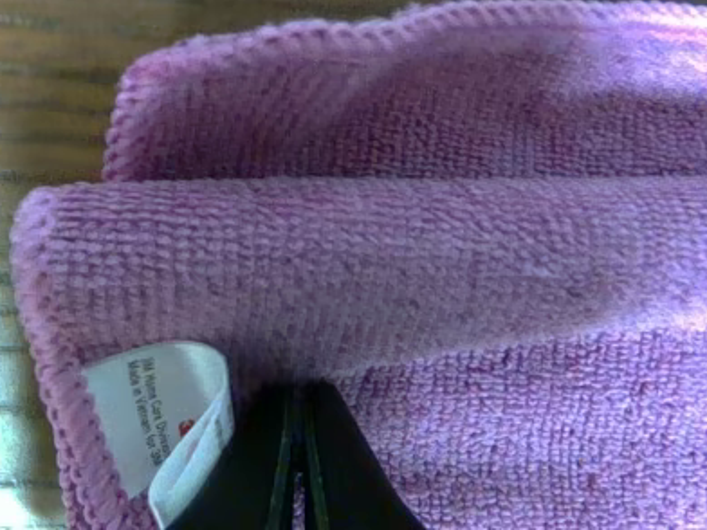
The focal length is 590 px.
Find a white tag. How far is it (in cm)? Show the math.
Pixel: (159, 384)
Opposite edges: (110, 451), (232, 410)
Span in pixels = sqrt((232 - 110)^2 + (451 - 410)^2) = 129 px
Actual span: about 1.8 cm
Distance from the camera = focal length * actual span / span in pixels = 590 * 1.8 / 129 = 8.2 cm
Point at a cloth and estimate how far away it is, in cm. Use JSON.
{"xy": [493, 208], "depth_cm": 8.4}
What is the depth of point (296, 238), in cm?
7.7
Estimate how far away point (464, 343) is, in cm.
8.9
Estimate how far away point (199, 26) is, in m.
0.09
